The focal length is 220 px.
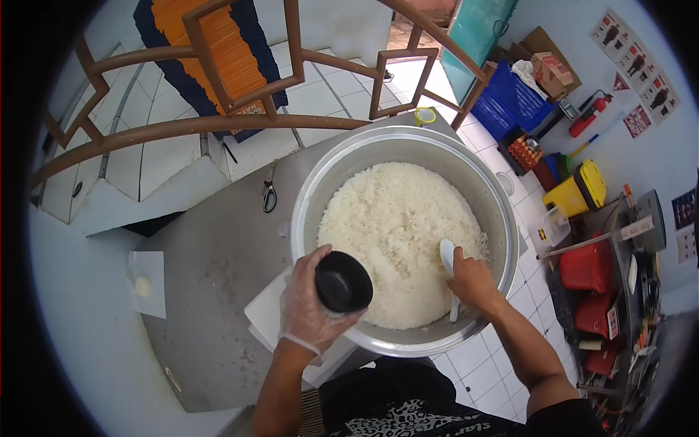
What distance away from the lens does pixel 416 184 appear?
1.819 ft

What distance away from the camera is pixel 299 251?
393 millimetres

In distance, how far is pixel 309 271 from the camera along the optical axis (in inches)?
10.61

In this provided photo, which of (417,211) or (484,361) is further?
(484,361)

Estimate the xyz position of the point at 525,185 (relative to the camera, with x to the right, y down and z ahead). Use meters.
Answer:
(1.467, -0.305, 1.793)

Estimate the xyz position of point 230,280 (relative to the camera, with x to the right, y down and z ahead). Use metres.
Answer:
(-0.444, 0.195, 0.564)

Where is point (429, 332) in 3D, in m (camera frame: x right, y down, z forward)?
(0.116, 0.245, 0.419)

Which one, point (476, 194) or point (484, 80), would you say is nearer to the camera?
point (476, 194)

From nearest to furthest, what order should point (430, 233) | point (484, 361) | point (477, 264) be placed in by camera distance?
point (477, 264)
point (430, 233)
point (484, 361)

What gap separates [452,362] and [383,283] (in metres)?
1.315

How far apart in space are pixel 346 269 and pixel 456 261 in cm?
22.3

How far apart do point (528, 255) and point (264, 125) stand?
2.021 m

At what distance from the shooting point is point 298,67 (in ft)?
1.543

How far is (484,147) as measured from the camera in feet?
6.344

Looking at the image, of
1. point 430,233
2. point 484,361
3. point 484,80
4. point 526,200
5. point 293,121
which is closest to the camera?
point 430,233

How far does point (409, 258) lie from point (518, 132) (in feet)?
7.001

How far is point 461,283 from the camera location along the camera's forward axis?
1.302 ft

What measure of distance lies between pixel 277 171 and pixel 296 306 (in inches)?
21.81

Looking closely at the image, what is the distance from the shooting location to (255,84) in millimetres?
519

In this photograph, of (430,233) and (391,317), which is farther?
(430,233)

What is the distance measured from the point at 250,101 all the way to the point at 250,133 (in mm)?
266

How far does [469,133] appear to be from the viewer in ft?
6.491

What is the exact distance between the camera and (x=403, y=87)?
210.7 centimetres
